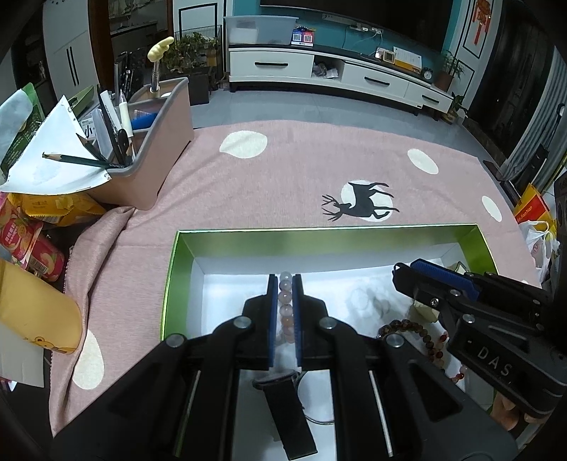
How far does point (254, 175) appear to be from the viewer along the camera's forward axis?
26.8cm

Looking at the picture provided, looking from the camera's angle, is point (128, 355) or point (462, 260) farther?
point (462, 260)

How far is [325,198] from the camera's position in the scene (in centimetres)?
25.7

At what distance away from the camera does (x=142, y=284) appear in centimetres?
17.4

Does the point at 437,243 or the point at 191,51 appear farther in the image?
the point at 191,51

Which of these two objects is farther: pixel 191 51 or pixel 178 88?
pixel 191 51

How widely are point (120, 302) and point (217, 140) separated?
258mm

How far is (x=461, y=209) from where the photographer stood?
0.277 m

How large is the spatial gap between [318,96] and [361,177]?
151.0cm

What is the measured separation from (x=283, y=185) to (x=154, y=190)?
15.9 centimetres

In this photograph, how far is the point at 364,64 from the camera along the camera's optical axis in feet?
4.059

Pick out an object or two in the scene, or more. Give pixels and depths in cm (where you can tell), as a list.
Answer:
- black strap [283, 407]: 9.5 cm
- pink bead bracelet [285, 308]

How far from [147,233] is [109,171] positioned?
0.082 m

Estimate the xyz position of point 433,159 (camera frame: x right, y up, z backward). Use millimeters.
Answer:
(305, 133, -351)

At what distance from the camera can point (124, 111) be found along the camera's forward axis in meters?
0.173

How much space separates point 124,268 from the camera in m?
0.179

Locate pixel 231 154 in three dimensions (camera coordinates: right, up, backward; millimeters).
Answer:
(-73, 98, -288)

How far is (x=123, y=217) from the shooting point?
0.201 metres
